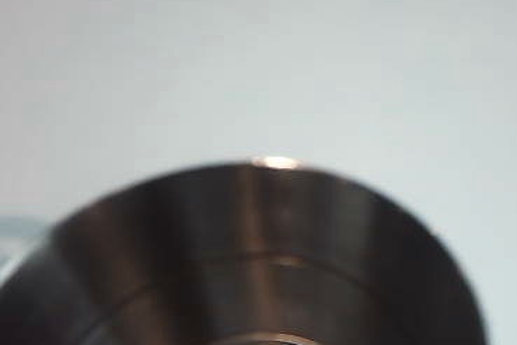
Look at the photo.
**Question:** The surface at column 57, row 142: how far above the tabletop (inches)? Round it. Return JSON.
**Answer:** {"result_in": 0}

